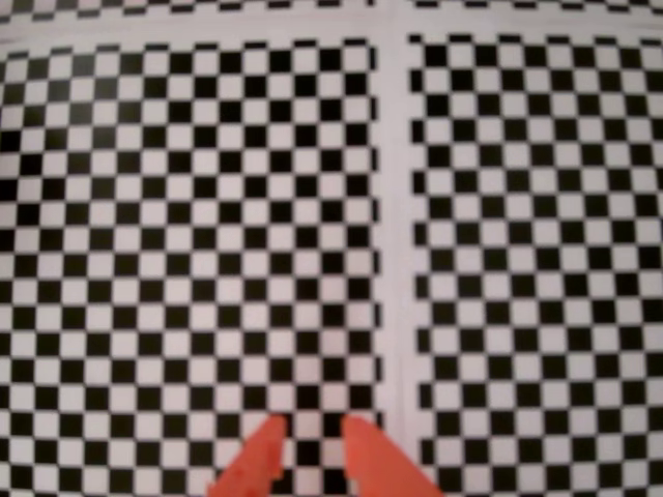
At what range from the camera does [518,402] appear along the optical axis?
98 millimetres

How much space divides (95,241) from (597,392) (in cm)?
14.4

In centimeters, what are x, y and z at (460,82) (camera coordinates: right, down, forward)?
(3.7, -4.9, 10.3)

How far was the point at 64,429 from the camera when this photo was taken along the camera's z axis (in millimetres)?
98

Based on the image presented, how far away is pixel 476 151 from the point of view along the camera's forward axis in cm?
10.2

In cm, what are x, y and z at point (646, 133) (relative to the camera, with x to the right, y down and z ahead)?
(9.1, -3.5, 10.2)

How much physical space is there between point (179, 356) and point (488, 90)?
11.4 centimetres

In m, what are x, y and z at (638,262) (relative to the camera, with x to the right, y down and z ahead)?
(0.086, 0.002, 0.100)

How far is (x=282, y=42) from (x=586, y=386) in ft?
0.42

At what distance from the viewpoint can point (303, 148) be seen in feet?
0.33

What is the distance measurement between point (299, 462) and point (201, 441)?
27 millimetres

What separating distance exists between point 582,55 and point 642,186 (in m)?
0.04

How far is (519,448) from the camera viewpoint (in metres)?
0.10

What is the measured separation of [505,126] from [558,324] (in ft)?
0.19

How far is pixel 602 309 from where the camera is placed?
0.10 metres

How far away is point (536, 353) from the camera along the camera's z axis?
0.10 m

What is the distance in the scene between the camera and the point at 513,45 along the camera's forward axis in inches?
4.06

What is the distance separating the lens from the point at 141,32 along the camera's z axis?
0.335 feet
